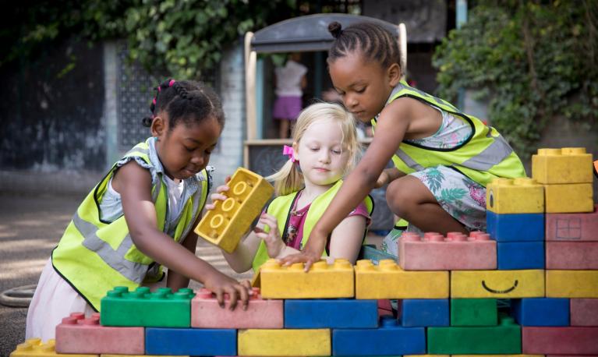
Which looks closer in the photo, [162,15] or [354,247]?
[354,247]

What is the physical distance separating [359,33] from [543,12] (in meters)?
6.51

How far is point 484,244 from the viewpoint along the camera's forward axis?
2.30 metres

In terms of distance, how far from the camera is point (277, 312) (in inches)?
90.0

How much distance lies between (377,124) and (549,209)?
796mm

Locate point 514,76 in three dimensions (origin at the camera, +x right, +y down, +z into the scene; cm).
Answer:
(269, -127, 903)

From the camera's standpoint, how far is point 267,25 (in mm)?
10125

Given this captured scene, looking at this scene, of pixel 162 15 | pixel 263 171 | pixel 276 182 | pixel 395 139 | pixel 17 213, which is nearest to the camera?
pixel 395 139

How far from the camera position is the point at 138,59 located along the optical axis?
34.2ft

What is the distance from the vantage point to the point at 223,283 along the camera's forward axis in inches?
92.6

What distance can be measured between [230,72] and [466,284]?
798 cm

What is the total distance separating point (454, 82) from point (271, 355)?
296 inches

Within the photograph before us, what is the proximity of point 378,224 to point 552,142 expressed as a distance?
11.5 feet

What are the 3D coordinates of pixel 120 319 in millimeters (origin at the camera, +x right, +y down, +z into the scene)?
(-570, 450, 2320)

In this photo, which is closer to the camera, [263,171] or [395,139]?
[395,139]

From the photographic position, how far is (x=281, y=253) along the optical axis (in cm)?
298

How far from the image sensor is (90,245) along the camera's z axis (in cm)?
297

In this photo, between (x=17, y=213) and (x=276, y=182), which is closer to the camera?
(x=276, y=182)

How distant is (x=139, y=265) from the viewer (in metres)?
3.00

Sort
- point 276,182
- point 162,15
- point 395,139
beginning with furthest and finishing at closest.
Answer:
point 162,15, point 276,182, point 395,139

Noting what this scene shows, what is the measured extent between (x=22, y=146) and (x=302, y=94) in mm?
4429

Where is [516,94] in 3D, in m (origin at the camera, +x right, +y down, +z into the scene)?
(2.69, -1.04, 8.98)

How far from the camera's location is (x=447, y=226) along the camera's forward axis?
3174 millimetres
